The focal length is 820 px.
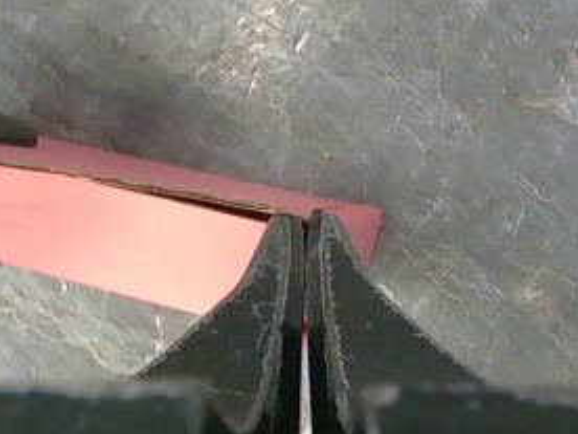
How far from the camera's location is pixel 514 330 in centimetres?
23.9

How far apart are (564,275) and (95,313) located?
0.145 meters

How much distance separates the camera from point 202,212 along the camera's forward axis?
172 millimetres

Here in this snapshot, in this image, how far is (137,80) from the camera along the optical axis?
258 mm

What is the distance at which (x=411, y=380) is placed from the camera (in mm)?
80

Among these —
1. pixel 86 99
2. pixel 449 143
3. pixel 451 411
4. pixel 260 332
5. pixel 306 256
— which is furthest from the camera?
pixel 86 99

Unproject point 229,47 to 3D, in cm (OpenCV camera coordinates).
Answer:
(-1.8, -5.3, 25.0)

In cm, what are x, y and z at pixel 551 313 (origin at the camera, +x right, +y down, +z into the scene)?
(7.5, 2.7, 23.6)

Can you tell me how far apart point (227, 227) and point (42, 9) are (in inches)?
5.23

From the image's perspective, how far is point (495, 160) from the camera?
23.5 centimetres

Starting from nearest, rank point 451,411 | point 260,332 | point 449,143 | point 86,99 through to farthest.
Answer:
1. point 451,411
2. point 260,332
3. point 449,143
4. point 86,99

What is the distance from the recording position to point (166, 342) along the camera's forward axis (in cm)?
26.3

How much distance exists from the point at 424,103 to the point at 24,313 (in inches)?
5.74

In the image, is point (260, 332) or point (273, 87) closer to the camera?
point (260, 332)

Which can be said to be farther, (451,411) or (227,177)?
(227,177)

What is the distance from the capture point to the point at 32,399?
0.116 ft

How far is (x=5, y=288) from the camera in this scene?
0.274 m

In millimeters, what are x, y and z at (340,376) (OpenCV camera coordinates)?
(5, 15, 81)

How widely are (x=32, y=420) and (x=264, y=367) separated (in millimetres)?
50

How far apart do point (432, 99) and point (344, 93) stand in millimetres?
26

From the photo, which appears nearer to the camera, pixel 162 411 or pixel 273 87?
pixel 162 411

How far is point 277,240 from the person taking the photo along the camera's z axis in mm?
130

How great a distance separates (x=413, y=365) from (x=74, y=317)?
20.4cm
